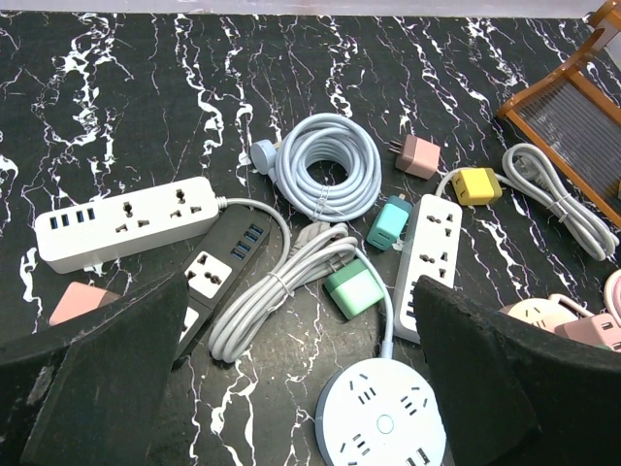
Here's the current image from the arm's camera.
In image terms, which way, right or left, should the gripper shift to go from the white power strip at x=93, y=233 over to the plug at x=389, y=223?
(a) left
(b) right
b
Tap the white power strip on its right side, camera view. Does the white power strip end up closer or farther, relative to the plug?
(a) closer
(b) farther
b
